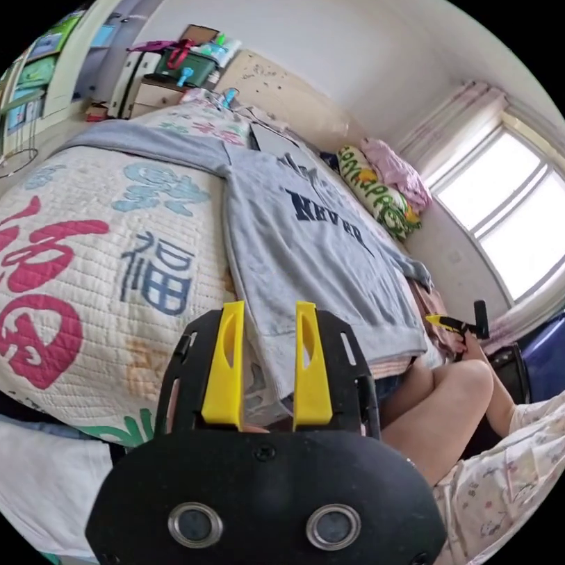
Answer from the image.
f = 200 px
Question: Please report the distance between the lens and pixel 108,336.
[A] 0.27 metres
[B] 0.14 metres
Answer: [B]

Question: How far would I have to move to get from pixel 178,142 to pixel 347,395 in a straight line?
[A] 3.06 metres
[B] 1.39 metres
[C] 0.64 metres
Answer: [C]

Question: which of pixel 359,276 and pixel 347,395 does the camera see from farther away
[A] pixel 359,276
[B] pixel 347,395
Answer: [A]

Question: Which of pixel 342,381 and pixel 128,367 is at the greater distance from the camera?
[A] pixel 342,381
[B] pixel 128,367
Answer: [B]

